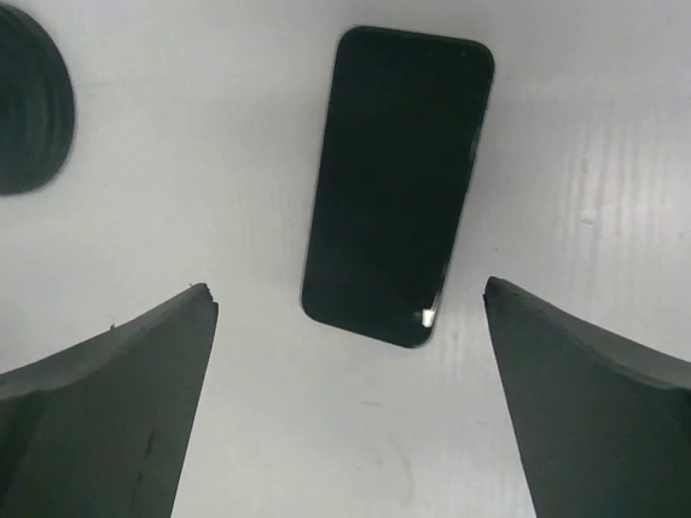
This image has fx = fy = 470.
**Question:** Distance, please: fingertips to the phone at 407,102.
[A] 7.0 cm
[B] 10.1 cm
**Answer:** B

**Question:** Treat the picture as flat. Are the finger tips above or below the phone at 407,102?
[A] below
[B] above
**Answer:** A

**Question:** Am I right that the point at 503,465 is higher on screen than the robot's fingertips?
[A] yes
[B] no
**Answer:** B

